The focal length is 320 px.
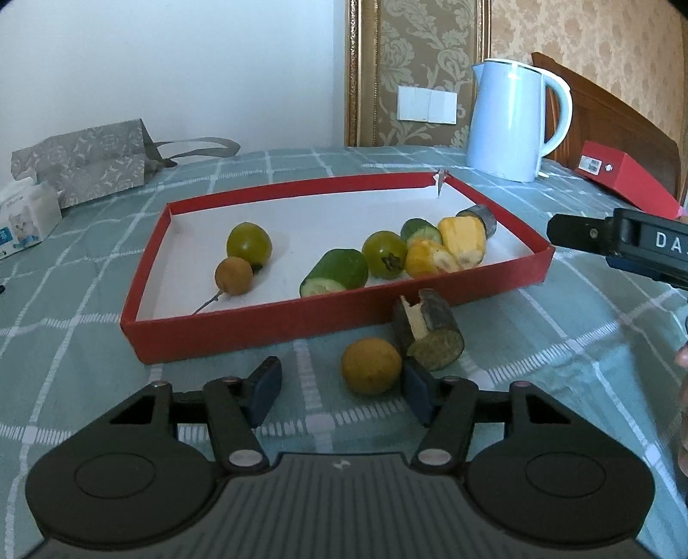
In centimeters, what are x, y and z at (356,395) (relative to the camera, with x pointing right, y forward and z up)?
(0.7, 15.7, -5.5)

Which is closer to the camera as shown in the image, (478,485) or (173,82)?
(478,485)

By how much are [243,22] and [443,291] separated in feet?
2.537

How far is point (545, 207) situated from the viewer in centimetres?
40.4

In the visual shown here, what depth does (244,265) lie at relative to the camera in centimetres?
21.0

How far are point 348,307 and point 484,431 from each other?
0.098m

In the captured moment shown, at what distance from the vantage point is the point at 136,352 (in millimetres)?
157

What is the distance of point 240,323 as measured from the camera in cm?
16.4

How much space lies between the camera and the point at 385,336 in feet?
0.620

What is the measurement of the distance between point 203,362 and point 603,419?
0.781 ft

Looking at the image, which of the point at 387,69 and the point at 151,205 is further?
the point at 387,69

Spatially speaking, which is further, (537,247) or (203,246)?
(203,246)

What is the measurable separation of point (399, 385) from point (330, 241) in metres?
0.154

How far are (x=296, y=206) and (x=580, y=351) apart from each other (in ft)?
0.951

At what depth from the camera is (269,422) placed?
0.464ft

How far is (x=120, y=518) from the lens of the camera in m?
0.035

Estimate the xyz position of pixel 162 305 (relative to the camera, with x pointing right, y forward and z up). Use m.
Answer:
(-0.128, 0.206, -0.014)

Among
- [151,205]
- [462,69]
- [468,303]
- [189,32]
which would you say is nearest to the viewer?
[468,303]

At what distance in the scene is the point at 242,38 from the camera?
0.566 meters

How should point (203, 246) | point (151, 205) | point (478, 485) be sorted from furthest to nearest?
point (151, 205)
point (203, 246)
point (478, 485)

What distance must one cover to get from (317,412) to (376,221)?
8.25 inches

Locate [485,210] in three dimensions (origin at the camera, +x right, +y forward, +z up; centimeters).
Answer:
(13.2, 27.0, 7.0)

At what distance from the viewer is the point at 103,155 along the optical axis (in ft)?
1.281
